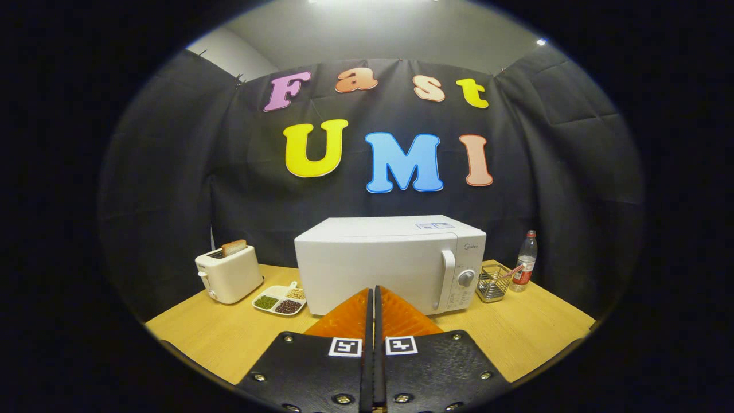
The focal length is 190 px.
**Is the white divided plate @ [281, 299] nearer to the point the photo was taken from than the spot at [415, 211]? Yes or no?**
yes

**Is the white toaster @ [229, 273] more distant from the camera than 200 mm? Yes or no?**
yes

**Give me the range from the camera to the white microwave @ [390, 261].**
Approximately 345 mm.

